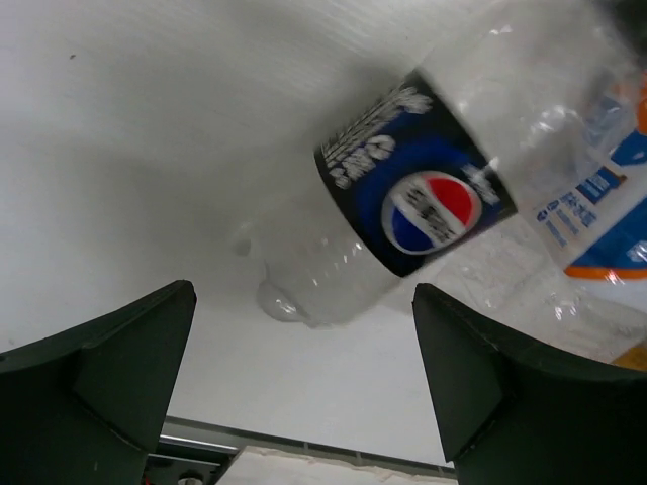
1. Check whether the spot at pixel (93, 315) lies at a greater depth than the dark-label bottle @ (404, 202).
yes
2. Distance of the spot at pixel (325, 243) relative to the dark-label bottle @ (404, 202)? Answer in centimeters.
about 7.1cm
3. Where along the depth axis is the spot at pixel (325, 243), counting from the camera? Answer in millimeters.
about 191mm
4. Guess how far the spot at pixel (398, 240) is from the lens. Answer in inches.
about 5.1in
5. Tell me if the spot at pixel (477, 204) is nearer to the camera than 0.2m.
yes
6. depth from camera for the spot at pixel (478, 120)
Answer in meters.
about 0.156m
